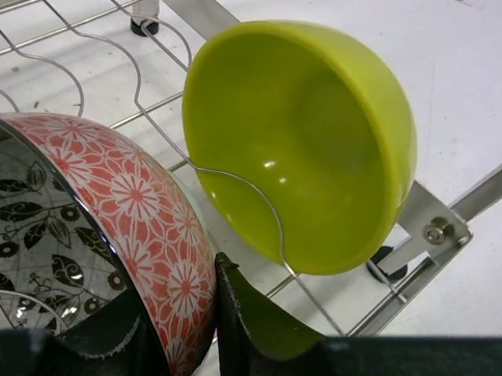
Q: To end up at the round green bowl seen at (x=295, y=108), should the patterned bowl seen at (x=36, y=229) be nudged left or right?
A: right
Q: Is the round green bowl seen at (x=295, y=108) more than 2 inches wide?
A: yes
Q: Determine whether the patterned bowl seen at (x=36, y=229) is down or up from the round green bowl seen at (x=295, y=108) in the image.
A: down
